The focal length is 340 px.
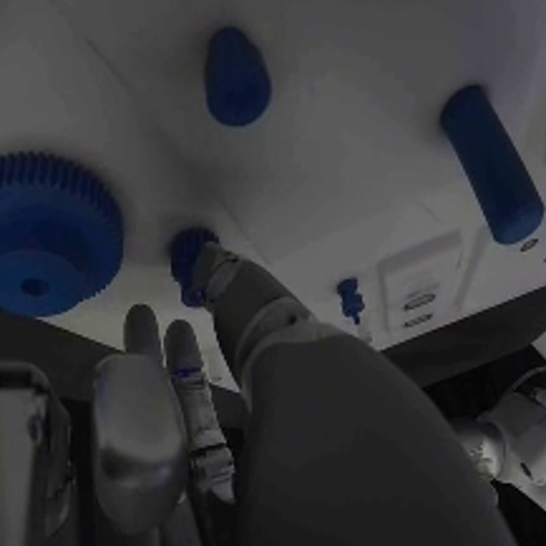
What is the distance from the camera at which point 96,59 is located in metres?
0.075

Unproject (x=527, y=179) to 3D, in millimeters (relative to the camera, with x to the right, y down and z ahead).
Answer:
(68, -24, 79)

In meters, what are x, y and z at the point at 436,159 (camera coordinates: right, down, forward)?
(0.058, -0.035, 0.116)

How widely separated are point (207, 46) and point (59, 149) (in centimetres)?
5.0

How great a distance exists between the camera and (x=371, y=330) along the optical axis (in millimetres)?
278

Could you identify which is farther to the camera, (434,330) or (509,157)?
(434,330)

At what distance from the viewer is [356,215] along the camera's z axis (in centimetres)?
13.4

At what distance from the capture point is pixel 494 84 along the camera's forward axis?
0.093m

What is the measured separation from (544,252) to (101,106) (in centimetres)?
28.1

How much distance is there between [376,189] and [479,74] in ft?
0.162

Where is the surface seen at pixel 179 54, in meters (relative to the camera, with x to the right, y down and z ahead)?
(-0.021, -0.042, 0.074)

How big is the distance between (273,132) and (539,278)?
0.304 meters

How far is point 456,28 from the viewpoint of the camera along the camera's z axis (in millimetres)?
79

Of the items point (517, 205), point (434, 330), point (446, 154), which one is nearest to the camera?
point (517, 205)

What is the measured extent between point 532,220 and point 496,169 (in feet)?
0.047

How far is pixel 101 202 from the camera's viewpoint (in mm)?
102

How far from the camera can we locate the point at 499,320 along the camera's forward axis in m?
0.373

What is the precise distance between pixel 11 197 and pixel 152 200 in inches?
1.88

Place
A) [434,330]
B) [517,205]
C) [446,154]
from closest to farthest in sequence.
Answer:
[517,205]
[446,154]
[434,330]

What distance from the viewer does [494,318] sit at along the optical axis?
1.162 feet

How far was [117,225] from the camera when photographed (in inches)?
4.38

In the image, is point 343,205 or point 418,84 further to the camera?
point 343,205

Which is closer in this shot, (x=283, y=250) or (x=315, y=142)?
(x=315, y=142)
